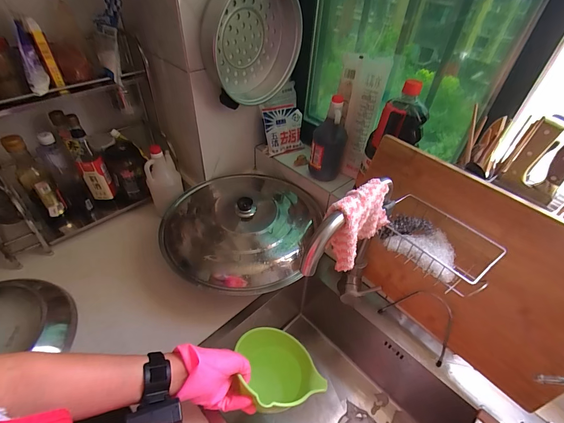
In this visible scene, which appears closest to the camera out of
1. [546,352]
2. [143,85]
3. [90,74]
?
[546,352]

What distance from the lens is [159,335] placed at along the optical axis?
0.645m

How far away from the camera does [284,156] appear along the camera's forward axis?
925 millimetres

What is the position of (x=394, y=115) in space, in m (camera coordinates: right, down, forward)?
(0.226, -0.192, 0.606)

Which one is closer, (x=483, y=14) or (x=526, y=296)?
(x=526, y=296)

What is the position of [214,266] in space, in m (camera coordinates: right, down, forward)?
(-0.149, 0.122, 0.656)

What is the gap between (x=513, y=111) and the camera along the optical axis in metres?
0.541

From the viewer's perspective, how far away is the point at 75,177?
0.799 metres

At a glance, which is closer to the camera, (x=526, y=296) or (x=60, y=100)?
(x=526, y=296)

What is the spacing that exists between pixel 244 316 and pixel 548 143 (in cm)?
63.2

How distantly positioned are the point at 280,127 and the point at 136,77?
15.51 inches

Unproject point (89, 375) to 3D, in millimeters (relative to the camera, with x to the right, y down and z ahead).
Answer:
(-246, 210, 373)

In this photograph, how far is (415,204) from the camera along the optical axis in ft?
1.838

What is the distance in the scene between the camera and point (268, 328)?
621 millimetres

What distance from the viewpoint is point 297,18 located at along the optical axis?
73.9 cm

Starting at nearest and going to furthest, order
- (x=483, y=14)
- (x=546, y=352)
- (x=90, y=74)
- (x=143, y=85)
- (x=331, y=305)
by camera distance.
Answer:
(x=546, y=352) → (x=483, y=14) → (x=90, y=74) → (x=143, y=85) → (x=331, y=305)

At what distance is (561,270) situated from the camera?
0.450 m

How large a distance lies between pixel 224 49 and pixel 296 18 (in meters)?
0.198

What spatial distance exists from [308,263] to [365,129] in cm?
46.5

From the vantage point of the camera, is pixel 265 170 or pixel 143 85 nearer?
pixel 143 85

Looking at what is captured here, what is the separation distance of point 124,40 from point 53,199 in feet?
1.464

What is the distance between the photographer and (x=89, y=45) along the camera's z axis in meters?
0.675

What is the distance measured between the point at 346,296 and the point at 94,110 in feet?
2.536
